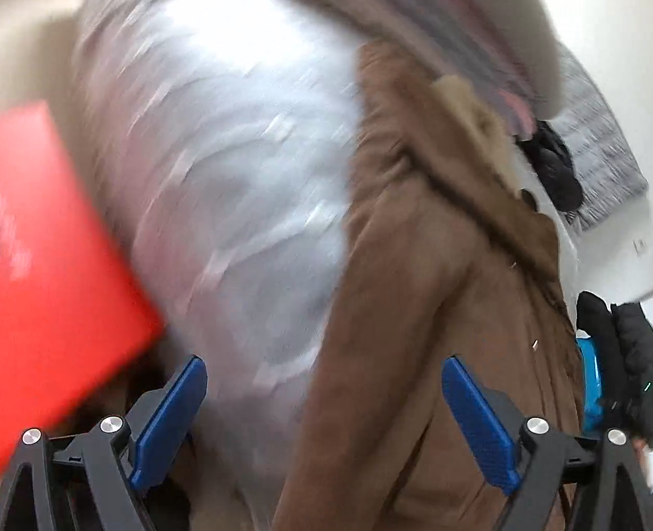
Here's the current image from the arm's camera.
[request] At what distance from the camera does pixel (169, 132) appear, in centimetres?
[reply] The camera is 15.9 cm from pixel (169, 132).
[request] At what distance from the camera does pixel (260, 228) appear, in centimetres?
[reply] The camera is 15.2 cm from pixel (260, 228).
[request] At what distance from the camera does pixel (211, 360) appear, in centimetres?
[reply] The camera is 18.3 cm from pixel (211, 360).
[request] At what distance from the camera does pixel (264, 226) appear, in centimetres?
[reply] The camera is 15.2 cm from pixel (264, 226).
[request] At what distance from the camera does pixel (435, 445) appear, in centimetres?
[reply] The camera is 15.6 cm from pixel (435, 445).
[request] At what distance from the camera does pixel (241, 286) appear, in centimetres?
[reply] The camera is 15.4 cm from pixel (241, 286).
